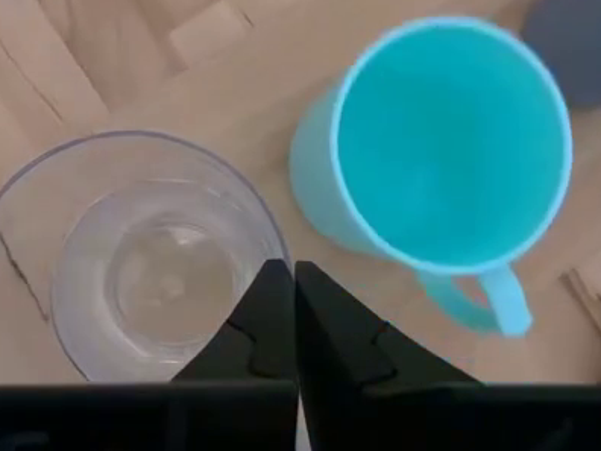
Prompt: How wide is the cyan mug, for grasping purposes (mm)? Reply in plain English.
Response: The cyan mug is roughly 86mm across.

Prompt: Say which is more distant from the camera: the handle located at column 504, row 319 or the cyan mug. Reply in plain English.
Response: Of the handle located at column 504, row 319 and the cyan mug, the more distant from the viewpoint is the cyan mug.

